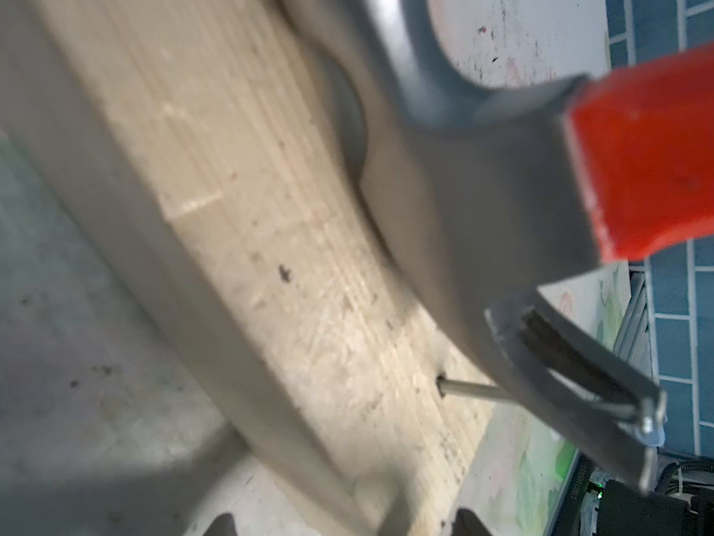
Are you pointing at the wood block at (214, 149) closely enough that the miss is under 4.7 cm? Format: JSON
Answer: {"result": false}
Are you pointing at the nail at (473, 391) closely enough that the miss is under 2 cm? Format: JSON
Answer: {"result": false}
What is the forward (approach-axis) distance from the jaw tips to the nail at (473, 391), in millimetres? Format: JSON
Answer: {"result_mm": 22}
